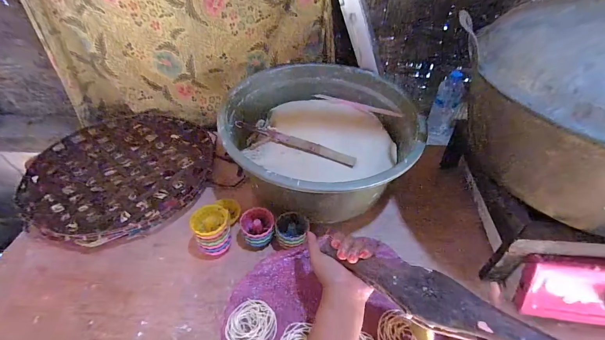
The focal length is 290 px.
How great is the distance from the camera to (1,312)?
1.543 ft

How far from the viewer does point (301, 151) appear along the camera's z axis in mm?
600

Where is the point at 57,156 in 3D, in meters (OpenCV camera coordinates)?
(-0.575, -0.032, 0.685)

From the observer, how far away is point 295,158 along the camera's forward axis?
0.594m

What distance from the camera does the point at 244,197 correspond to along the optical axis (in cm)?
64.9

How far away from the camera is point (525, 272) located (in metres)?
0.459

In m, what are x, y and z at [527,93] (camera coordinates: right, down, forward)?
(0.281, -0.095, 0.365)

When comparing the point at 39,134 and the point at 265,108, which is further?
the point at 39,134

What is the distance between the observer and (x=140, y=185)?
2.107 ft

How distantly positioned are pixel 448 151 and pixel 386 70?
32.8 centimetres

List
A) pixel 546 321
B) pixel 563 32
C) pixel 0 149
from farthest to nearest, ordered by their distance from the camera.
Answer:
1. pixel 0 149
2. pixel 546 321
3. pixel 563 32

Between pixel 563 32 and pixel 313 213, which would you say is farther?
pixel 313 213

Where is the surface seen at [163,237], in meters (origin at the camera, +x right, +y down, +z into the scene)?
(-0.277, 0.135, 0.585)

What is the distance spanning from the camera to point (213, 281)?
527 mm

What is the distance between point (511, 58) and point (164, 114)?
0.805 meters

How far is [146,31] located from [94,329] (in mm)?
650

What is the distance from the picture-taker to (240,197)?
25.59 inches

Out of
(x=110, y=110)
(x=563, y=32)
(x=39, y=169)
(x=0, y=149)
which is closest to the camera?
(x=563, y=32)

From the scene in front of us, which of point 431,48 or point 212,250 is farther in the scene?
point 431,48

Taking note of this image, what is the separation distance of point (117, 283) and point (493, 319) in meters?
0.573

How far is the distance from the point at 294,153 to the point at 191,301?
12.80 inches

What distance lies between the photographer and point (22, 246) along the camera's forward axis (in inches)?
21.44

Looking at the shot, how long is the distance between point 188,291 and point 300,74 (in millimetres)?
559
